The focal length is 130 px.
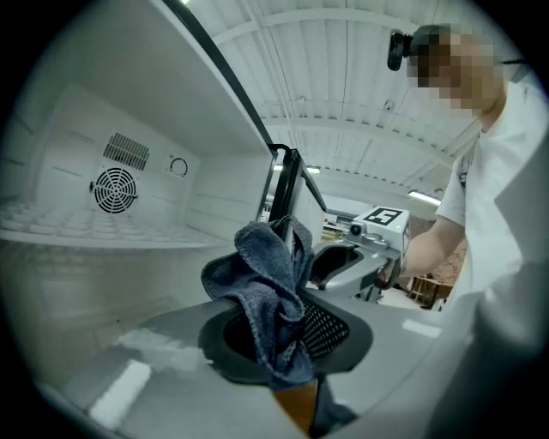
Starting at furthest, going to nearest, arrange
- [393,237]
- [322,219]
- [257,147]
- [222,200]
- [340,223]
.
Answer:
[340,223] > [322,219] > [222,200] > [257,147] > [393,237]

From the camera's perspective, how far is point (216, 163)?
0.28m

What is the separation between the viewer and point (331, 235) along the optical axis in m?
2.71

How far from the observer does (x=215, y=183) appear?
275mm

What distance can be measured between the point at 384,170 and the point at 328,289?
131.69 inches

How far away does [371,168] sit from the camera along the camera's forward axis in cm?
241.1

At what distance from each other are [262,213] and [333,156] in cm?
292.5

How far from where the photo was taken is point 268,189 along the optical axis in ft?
0.85

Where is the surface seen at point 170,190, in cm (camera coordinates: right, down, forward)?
(-25.4, -7.6, 24.6)

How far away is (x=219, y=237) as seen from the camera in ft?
0.84

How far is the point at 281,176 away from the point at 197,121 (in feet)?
0.59

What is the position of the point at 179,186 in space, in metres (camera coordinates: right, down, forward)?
(-0.244, -0.091, 0.266)

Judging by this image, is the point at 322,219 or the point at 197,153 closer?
the point at 197,153

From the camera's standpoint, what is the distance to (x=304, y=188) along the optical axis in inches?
12.83

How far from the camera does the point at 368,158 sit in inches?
83.96

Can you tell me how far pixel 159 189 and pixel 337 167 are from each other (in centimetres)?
339.7

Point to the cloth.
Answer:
(269, 291)

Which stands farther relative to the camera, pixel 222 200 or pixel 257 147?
pixel 222 200

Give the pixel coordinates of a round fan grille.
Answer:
(116, 189)
